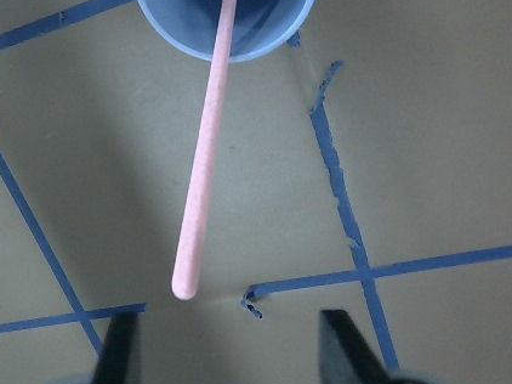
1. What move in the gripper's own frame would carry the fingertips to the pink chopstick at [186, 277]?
left 1.2 centimetres; up 1.1 centimetres; forward 2.5 centimetres
